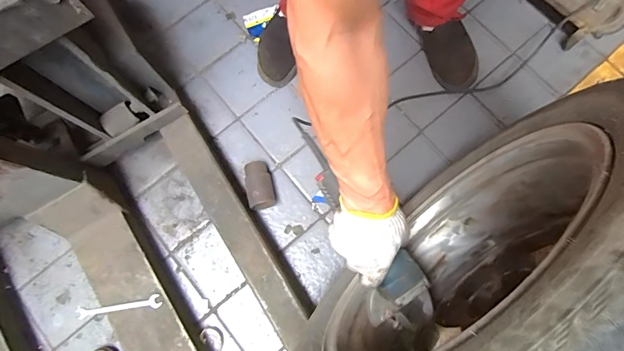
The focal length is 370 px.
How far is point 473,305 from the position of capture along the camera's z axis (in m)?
0.542

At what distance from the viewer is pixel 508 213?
24.87 inches

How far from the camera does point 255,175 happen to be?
80.7cm

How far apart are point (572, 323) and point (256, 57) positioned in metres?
0.844

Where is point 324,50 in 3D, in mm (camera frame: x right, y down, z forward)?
(10, -102, 303)

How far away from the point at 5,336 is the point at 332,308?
2.262 ft

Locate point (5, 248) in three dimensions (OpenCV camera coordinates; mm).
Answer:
(-688, 164, 836)

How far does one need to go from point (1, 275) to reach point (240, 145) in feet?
1.948

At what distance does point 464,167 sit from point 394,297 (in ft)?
0.949

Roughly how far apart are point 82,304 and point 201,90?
1.796 ft

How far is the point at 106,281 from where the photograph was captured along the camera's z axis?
0.746 metres

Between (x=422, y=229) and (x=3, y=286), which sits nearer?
(x=422, y=229)

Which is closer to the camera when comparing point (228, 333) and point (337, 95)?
point (337, 95)

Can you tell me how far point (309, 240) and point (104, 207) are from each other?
42.5 centimetres

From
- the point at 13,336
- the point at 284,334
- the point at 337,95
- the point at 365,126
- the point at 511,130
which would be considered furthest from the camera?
the point at 13,336

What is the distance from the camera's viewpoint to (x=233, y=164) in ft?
2.854

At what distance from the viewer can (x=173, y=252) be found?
32.58 inches

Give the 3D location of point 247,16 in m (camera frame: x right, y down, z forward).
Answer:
(-0.165, -0.405, 0.951)

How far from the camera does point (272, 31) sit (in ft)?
2.887

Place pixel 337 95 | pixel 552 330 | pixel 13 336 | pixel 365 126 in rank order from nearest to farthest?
pixel 552 330 → pixel 337 95 → pixel 365 126 → pixel 13 336

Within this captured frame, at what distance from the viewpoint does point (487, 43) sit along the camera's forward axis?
3.047ft

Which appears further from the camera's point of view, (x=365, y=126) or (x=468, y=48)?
(x=468, y=48)

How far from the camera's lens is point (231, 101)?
89.9 centimetres
